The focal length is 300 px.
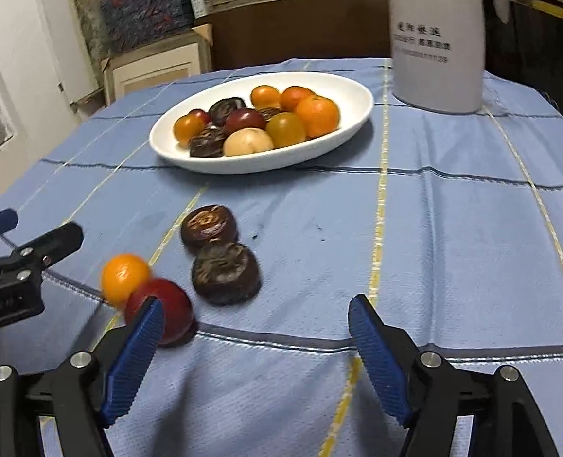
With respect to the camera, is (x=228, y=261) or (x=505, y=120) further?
(x=505, y=120)

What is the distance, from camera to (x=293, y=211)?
0.747 ft

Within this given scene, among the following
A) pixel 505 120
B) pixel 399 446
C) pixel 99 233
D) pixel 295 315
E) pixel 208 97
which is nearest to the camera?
pixel 399 446

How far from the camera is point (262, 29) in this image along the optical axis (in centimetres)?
98.6

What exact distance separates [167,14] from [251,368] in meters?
1.52

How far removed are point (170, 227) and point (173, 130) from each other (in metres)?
0.14

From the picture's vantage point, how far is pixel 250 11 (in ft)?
3.11

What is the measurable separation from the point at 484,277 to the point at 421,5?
1.015 ft

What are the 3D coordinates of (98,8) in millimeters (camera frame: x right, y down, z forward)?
(-957, -1186, 1055)

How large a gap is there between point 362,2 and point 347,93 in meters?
0.85

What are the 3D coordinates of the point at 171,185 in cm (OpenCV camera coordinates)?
(-10.8, -4.3, 28.1)

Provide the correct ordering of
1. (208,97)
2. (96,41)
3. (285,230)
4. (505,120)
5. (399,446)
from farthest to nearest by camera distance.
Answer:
(96,41) > (208,97) > (505,120) > (285,230) > (399,446)

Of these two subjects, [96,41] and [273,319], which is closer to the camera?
[273,319]

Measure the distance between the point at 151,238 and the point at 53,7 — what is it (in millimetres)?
1550

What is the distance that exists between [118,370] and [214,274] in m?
0.10

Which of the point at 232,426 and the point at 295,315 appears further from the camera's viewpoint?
the point at 295,315

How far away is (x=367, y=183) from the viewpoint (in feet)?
0.79

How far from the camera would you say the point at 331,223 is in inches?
8.39

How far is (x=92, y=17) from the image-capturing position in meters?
1.05

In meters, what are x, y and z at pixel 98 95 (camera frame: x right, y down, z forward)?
(-0.963, -0.711, 1.264)

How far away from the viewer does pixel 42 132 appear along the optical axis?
1014 mm

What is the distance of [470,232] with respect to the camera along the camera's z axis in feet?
0.60

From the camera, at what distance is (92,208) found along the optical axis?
0.915 ft
